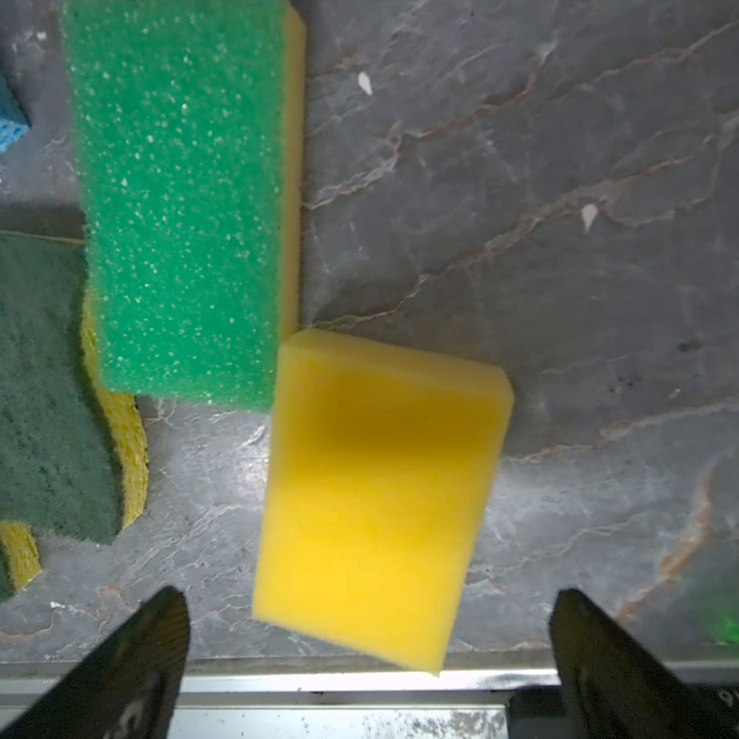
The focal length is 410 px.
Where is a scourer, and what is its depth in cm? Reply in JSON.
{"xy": [185, 72], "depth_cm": 11.8}
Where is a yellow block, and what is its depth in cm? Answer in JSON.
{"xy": [391, 422], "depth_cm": 12.5}
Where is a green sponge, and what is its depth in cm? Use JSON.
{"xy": [0, 286], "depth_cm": 14.7}
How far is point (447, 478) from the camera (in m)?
0.126
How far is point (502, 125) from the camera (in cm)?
12.5
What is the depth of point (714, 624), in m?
0.150
